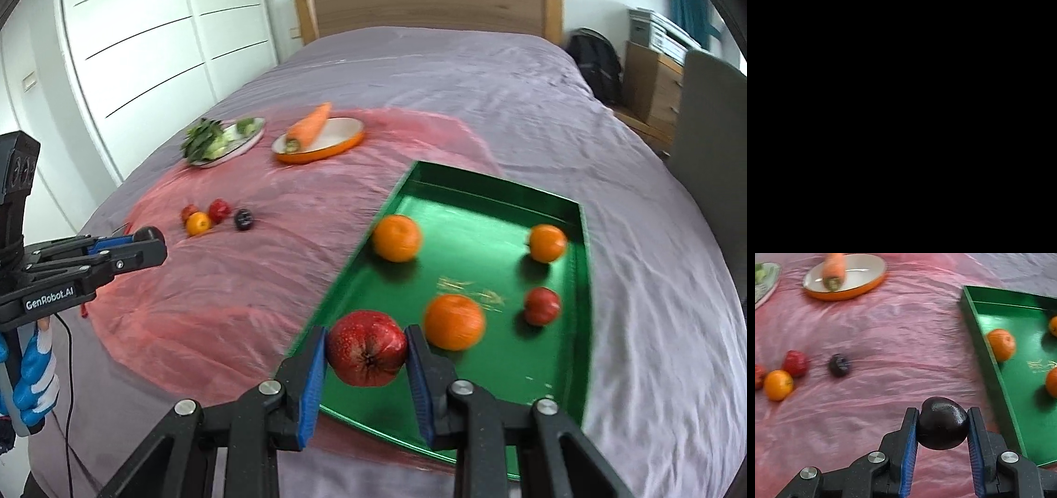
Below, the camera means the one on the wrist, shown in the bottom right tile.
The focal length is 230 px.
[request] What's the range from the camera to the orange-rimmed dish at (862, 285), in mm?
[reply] approx. 362 millimetres
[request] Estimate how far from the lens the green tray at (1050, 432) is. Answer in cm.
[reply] approx. 22.5 centimetres
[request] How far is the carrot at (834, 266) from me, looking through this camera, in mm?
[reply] approx. 357 millimetres
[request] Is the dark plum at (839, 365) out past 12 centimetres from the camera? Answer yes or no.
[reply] yes
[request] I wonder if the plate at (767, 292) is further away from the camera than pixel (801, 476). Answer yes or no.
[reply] yes
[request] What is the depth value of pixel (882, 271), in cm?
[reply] approx. 39.4 centimetres
